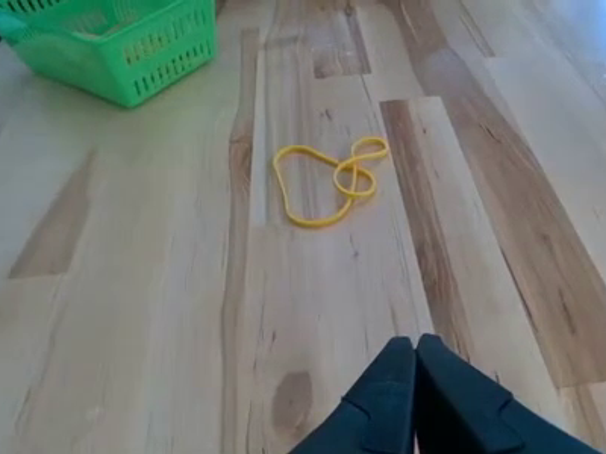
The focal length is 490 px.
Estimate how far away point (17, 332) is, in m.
0.231
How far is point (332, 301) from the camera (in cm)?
23.8
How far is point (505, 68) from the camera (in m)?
0.373
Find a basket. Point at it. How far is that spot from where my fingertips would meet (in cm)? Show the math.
Where the fingertips would meet: at (418, 356), depth: about 10.9 cm
Basket: at (117, 47), depth: about 31.4 cm
Forward = object depth - fingertip depth = 31.4 - 10.9 = 20.5 cm
Right of the fingertips: about -17.4 cm
Down from the fingertips: about -16.4 cm
Total distance = sqrt(forward^2 + right^2 + down^2) = sqrt(20.5^2 + (-17.4)^2 + (-16.4)^2) = 31.5 cm
